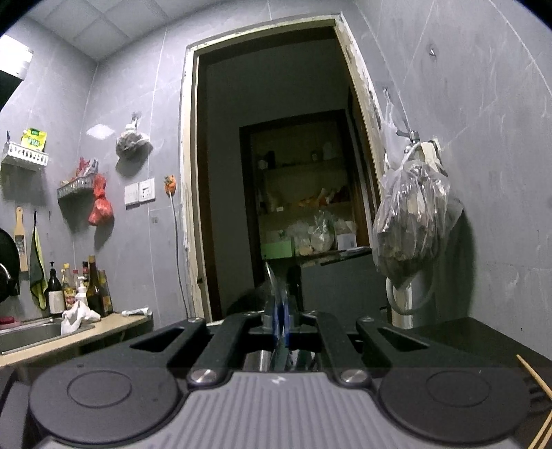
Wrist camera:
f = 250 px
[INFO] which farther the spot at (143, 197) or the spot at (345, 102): spot at (345, 102)
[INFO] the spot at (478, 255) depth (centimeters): 46
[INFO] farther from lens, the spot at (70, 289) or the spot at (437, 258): spot at (70, 289)
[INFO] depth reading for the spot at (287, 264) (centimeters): 208
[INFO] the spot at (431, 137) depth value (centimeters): 62
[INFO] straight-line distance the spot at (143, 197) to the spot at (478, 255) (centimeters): 116
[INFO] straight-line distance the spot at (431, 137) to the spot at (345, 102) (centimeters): 158
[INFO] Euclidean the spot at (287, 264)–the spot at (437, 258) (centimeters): 162
